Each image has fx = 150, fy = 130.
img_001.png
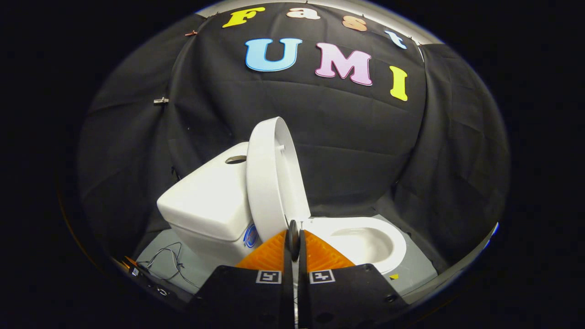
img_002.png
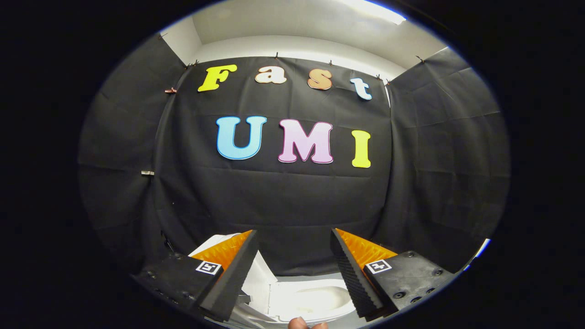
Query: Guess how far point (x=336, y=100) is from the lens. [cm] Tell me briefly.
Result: Roughly 102.6 centimetres.
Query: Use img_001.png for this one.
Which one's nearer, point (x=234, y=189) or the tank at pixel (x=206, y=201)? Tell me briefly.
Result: The nearer one is the tank at pixel (x=206, y=201).
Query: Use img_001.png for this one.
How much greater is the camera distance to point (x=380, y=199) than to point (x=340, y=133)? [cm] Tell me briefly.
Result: It's 41.9 centimetres farther away.
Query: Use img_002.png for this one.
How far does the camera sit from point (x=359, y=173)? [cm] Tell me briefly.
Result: 103.4 centimetres, roughly.
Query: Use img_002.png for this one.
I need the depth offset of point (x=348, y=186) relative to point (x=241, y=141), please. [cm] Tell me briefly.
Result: About 14.2 centimetres further away.
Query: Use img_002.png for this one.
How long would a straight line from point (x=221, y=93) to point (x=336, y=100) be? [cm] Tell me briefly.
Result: My estimate is 87.1 centimetres.
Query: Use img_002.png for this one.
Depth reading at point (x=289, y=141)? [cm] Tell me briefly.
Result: Depth: 92.9 centimetres.
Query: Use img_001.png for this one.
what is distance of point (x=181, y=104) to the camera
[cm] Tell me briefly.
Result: Looks like 60.9 centimetres.
